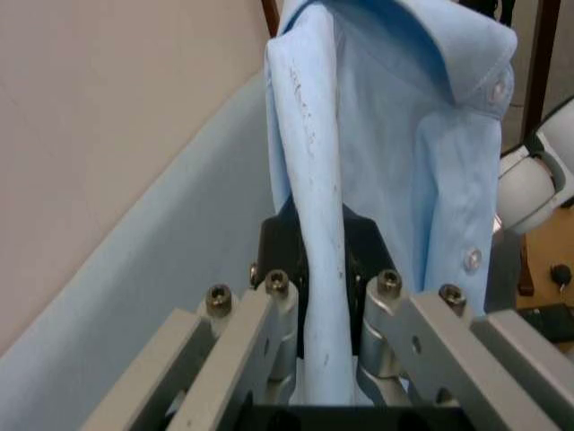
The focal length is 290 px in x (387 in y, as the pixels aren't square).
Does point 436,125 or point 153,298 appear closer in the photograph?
point 436,125

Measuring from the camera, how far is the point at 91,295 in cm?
52.0

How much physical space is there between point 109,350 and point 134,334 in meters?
0.048

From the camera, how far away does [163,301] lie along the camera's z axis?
62.0cm

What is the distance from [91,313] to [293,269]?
55.3 centimetres

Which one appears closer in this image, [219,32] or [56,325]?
[56,325]

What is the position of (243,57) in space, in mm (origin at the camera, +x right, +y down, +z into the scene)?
(-126, -371, 895)

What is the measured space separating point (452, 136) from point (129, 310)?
0.588m

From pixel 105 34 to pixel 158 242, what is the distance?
32.6 centimetres

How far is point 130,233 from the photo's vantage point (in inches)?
23.16

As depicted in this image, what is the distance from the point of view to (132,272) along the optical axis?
57.4 cm

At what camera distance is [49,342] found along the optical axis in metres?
0.470

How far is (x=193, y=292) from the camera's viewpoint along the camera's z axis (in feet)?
2.234

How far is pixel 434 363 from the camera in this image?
70mm

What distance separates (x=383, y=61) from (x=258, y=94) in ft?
2.456

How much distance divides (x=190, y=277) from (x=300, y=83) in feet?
2.045

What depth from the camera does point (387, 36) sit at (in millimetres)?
149

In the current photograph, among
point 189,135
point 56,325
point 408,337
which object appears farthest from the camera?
point 189,135

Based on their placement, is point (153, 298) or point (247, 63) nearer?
point (153, 298)

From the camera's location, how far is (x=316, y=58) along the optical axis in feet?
0.380

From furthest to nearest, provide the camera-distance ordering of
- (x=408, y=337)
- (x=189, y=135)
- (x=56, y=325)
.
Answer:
(x=189, y=135) > (x=56, y=325) > (x=408, y=337)

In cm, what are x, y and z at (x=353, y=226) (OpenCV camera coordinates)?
(2.8, 0.3, 11.6)

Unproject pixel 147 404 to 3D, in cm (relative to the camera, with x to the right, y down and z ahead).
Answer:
(-2.8, 2.9, 6.0)
